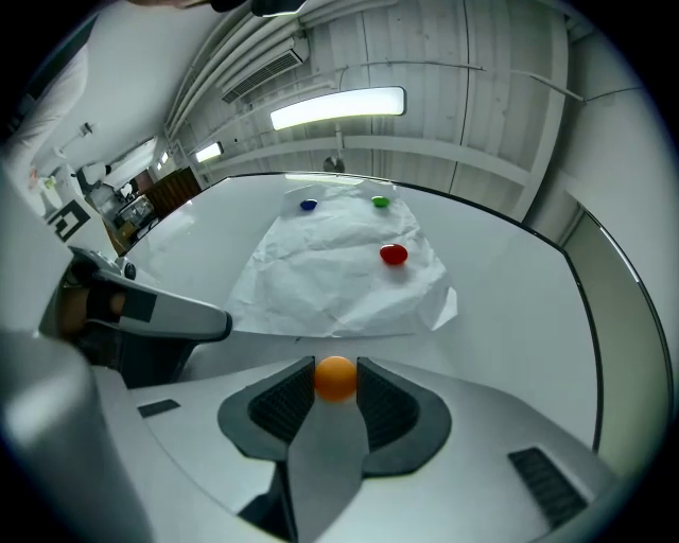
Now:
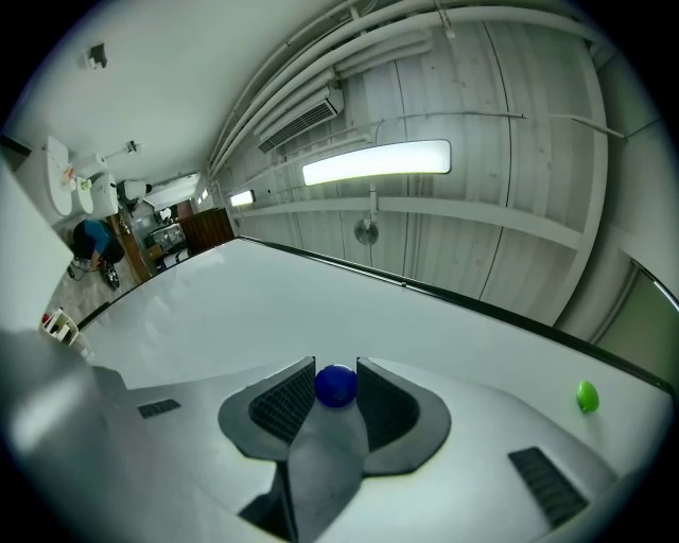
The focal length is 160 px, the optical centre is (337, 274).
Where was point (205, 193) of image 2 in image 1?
[165, 157]
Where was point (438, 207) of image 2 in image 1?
[397, 144]
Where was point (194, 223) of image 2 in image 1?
[159, 190]
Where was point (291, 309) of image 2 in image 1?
[284, 188]
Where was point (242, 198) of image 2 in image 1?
[208, 152]
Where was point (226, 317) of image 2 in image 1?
[250, 198]
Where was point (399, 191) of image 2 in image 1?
[364, 130]
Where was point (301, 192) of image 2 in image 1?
[270, 137]
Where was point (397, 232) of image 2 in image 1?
[363, 167]
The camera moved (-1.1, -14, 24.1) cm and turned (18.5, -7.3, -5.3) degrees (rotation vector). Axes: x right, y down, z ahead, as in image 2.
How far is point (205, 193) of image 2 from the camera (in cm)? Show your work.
In image 1: (165, 157)
Lens distortion: too large to triangulate
Depth ≈ 396.5 cm
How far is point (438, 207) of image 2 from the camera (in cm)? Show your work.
In image 1: (397, 144)
Lens distortion: too large to triangulate
Depth ≈ 91.4 cm
